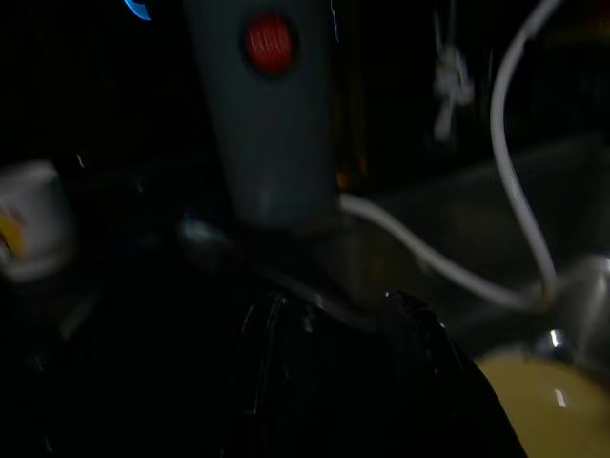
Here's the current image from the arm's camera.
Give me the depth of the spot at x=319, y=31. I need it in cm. 29.9 cm.
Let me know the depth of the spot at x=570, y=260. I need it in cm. 52.0 cm.
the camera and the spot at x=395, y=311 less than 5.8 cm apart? No.
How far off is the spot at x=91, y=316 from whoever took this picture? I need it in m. 0.255 m.
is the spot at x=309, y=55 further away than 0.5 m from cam No.
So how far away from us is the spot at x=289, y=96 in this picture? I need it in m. 0.314 m.
